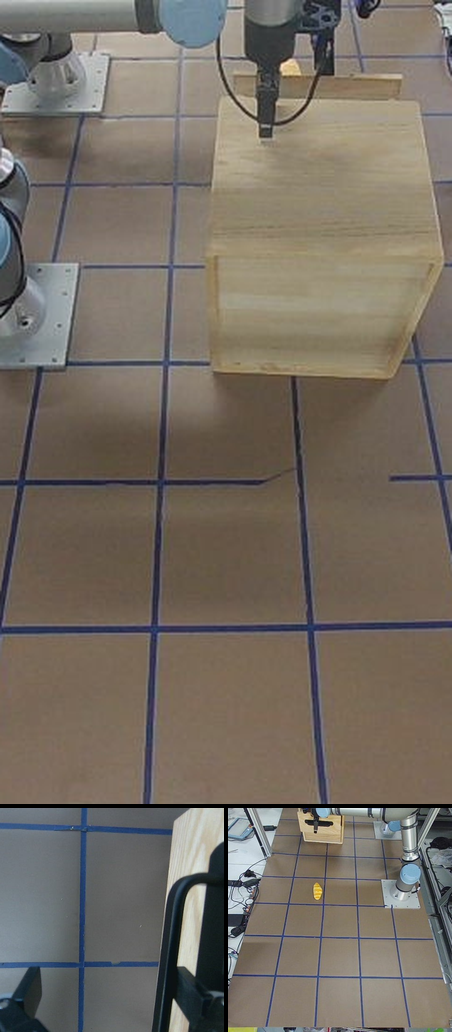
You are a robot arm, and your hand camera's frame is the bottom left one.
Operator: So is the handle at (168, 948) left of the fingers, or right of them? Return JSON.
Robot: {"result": "right"}
